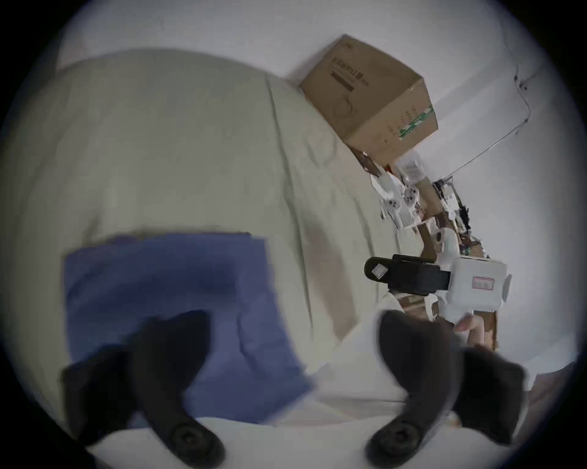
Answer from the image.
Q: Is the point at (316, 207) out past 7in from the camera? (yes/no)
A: Yes
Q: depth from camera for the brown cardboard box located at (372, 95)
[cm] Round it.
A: 55
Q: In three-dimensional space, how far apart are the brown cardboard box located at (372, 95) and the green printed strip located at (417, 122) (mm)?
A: 313
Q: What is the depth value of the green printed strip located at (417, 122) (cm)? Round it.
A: 63
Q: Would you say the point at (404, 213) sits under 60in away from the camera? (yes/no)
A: Yes
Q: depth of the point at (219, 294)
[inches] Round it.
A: 6
